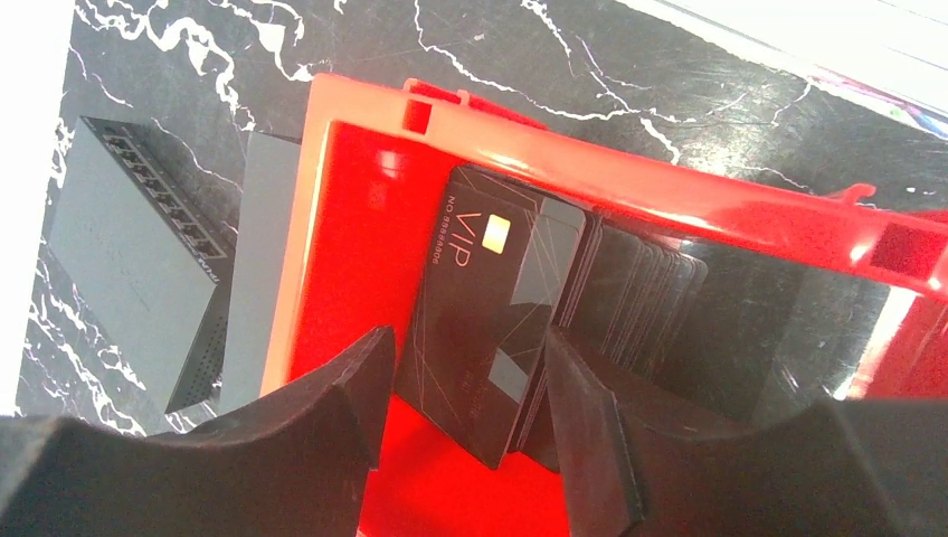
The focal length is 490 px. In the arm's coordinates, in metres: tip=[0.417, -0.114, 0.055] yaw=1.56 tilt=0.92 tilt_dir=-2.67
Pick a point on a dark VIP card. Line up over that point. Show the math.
Dark VIP card: pixel (502, 252)
Going straight down, the gripper lands at: (488, 328)
Gap right in the picture ≈ 0.006 m
Gap up in the picture ≈ 0.025 m
Picture right, in the arm's axes = (cos(yaw), sin(yaw)) = (cos(1.56), sin(1.56)) = (0.011, 1.000)
Picture up, in the arm's axes = (-sin(yaw), cos(yaw)) = (-1.000, 0.011)
Move = gap right × picture right + gap up × picture up = 0.006 × (0.011, 1.000) + 0.025 × (-1.000, 0.011) = (-0.025, 0.006) m
Target = tip + move = (0.417, -0.114) + (-0.025, 0.006) = (0.392, -0.108) m
Length of the move = √((-0.025)² + 0.006²) = 0.026 m
Lined up to begin with (within 0.02 m)? 0.026 ≥ 0.02, so no
